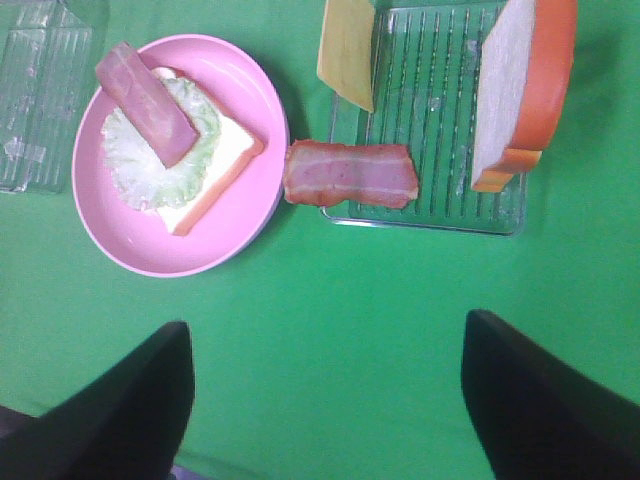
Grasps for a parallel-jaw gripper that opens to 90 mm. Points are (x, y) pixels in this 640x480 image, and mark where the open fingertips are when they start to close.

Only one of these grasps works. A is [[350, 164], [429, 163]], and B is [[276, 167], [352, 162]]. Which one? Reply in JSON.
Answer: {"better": "B", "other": "finger_hits_object"}

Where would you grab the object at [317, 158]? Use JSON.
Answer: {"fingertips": [[305, 132], [322, 222]]}

